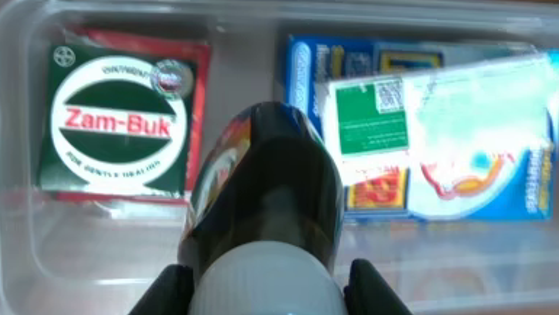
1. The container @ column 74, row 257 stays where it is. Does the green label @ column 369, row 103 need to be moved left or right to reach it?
Left.
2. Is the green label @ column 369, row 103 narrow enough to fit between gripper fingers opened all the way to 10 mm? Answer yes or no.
No.
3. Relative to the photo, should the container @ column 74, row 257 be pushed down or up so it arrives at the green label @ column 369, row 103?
Up.
